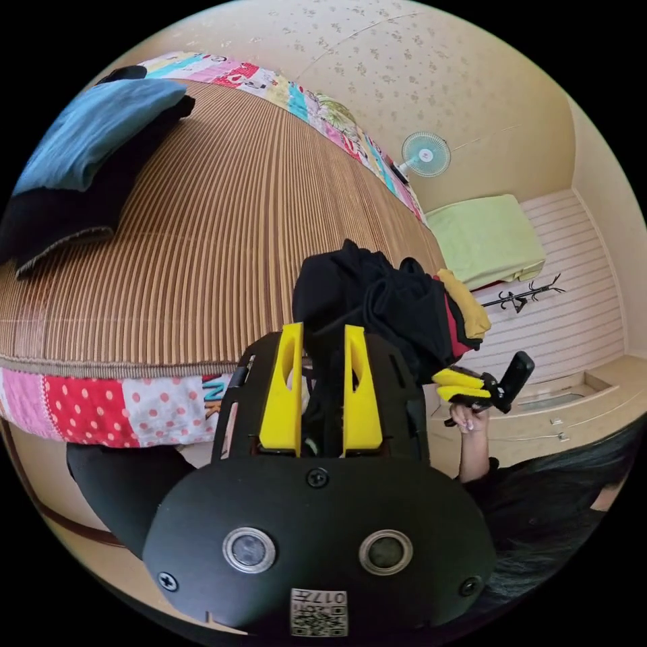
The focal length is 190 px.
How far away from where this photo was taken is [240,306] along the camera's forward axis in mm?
196

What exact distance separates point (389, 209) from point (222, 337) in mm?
792

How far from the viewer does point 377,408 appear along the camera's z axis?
7.2 cm

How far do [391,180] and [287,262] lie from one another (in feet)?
3.714

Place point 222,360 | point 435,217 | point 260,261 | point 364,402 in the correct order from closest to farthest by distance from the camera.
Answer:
point 364,402, point 222,360, point 260,261, point 435,217

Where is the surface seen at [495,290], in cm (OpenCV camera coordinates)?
(196.9, -45.9, 166.4)

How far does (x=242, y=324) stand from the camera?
0.193m

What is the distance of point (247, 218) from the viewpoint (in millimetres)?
225

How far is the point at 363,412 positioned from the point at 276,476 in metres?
0.040

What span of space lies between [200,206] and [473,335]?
0.897 metres

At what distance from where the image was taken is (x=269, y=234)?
0.246 metres

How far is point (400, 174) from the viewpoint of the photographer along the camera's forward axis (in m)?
1.047

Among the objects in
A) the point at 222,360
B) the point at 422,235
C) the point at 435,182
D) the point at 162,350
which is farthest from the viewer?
the point at 435,182

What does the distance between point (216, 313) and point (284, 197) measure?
24.8cm

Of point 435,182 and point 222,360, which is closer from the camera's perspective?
point 222,360

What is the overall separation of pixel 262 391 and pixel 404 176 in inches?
64.61

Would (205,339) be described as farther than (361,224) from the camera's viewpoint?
No

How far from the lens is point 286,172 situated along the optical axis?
11.92 inches

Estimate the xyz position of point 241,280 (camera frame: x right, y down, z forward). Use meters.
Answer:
(-0.099, -0.056, 0.203)

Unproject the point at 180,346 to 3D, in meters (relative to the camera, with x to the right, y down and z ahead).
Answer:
(-0.135, 0.016, 0.144)

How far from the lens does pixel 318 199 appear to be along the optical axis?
1.155 ft

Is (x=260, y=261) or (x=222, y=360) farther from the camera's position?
(x=260, y=261)

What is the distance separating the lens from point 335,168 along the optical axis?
47.1cm
